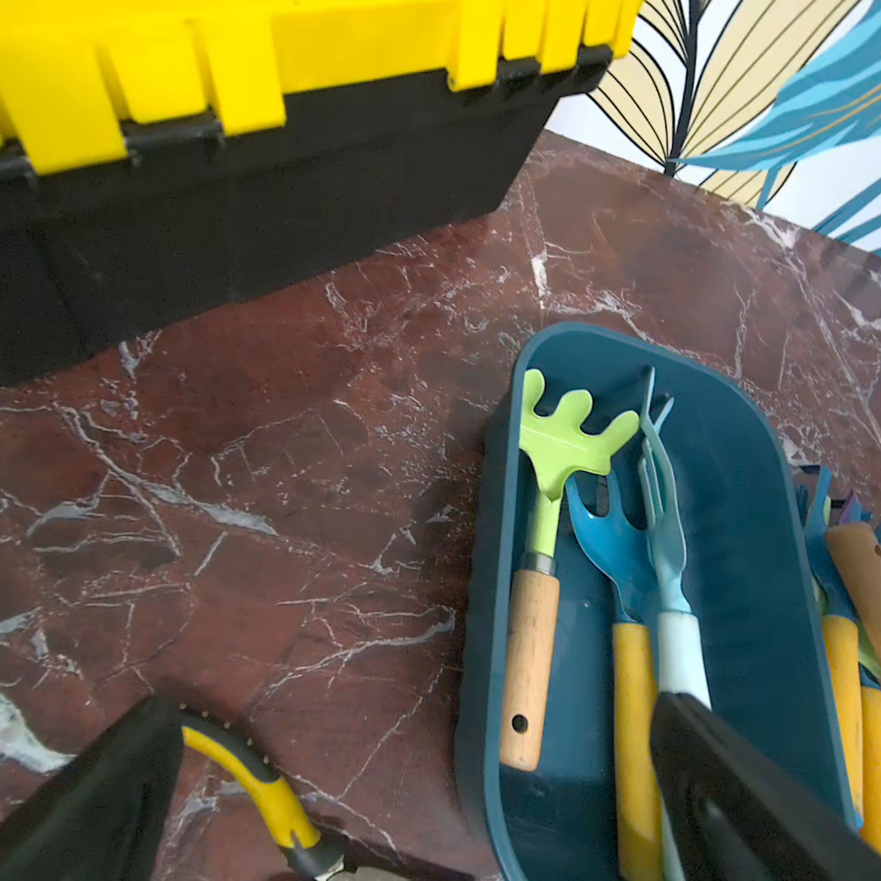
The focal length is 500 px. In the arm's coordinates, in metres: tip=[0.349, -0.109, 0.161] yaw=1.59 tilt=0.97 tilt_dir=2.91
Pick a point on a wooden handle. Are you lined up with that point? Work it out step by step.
Wooden handle: at (532, 588)
Going straight down, the gripper lands at: (302, 707)
Gap right in the picture ≈ 0.101 m
Gap up in the picture ≈ 0.047 m
Picture right, in the arm's axes = (cos(yaw), sin(yaw)) = (cos(1.59), sin(1.59)) = (-0.019, 1.000)
Picture up, in the arm's axes = (-sin(yaw), cos(yaw)) = (-1.000, -0.019)
Move = gap right × picture right + gap up × picture up = 0.101 × (-0.019, 1.000) + 0.047 × (-1.000, -0.019) = (-0.049, 0.100) m
Goal = tip + move = (0.349, -0.109) + (-0.049, 0.100) = (0.300, -0.009) m
Length of the move = √((-0.049)² + 0.100²) = 0.111 m
Lined up (within 0.02 m)? 0.111 ≥ 0.02, so no
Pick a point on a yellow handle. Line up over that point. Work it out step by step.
Yellow handle: at (636, 792)
Going straight down, the gripper lands at: (302, 707)
Gap right in the picture ≈ 0.143 m
Gap up in the picture ≈ -0.033 m
Picture right, in the arm's axes = (cos(yaw), sin(yaw)) = (cos(1.59), sin(1.59)) = (-0.019, 1.000)
Picture up, in the arm's axes = (-sin(yaw), cos(yaw)) = (-1.000, -0.019)
Move = gap right × picture right + gap up × picture up = 0.143 × (-0.019, 1.000) + (-0.033) × (-1.000, -0.019) = (0.030, 0.144) m
Goal = tip + move = (0.349, -0.109) + (0.030, 0.144) = (0.379, 0.035) m
Length of the move = √(0.030² + 0.144²) = 0.147 m
Lined up already (within 0.02 m)? 0.147 ≥ 0.02, so no
